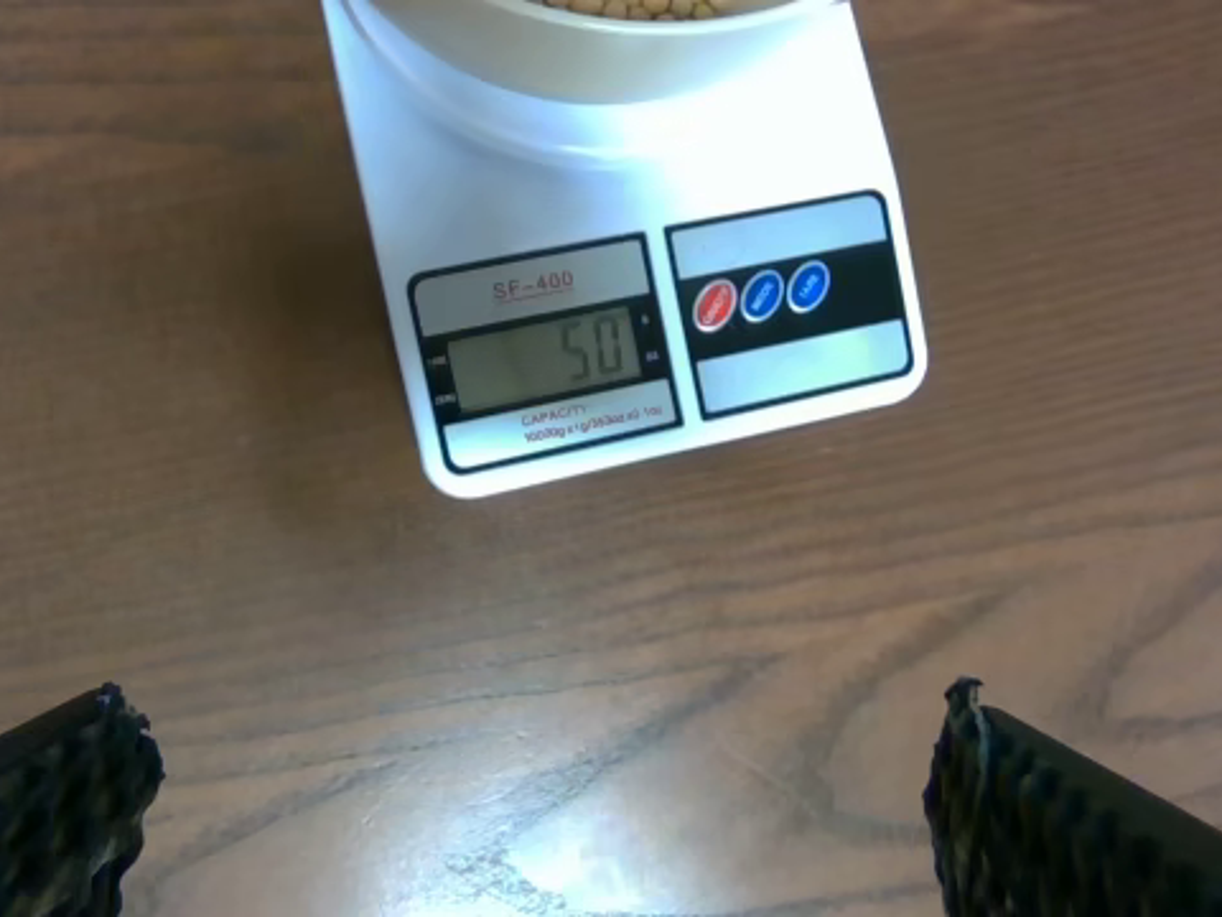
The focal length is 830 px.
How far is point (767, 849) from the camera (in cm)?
24.0
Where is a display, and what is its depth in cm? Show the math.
Position in the image: (551, 357)
Edge pixels: (455, 376), (634, 340)
Size in pixels = √((634 - 455)² + (376 - 340)²) = 183 px
True size ≈ 5.0 cm
Depth = focal length × true size / size in pixels = 830 × 5.0 / 183 = 22.7 cm
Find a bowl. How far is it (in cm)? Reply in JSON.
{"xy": [551, 52], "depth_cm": 16.0}
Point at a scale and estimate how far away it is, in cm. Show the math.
Position in the image: (647, 271)
Edge pixels: (378, 253), (883, 145)
Size in pixels = √((883 - 378)² + (253 - 145)²) = 516 px
True size ≈ 14.9 cm
Depth = focal length × true size / size in pixels = 830 × 14.9 / 516 = 24.0 cm
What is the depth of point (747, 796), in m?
0.241
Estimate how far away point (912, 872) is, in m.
0.244
